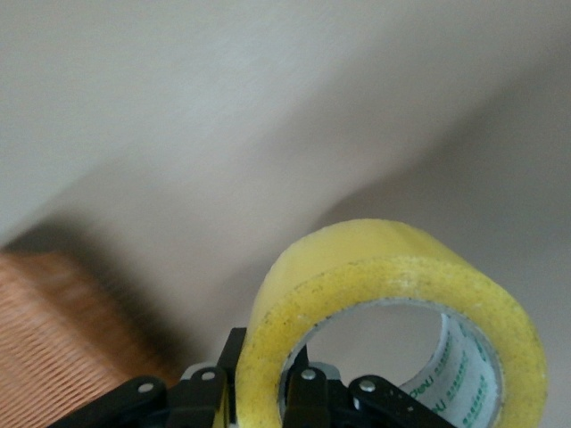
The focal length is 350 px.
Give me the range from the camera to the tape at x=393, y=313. 25.8 cm.
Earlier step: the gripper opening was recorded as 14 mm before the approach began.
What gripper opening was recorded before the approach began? The recorded gripper opening was 14 mm.
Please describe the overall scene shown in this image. A roll of yellow tape stands at the lower right, with green lettering on the inside of its pale core, and black gripper parts with metal screws are visible at the bottom edge. At the lower left is an orange-brown object with a ribbed surface. The background is a plain, pale surface crossed by soft shadows.
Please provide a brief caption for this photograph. Yellow tape roll at a black gripper
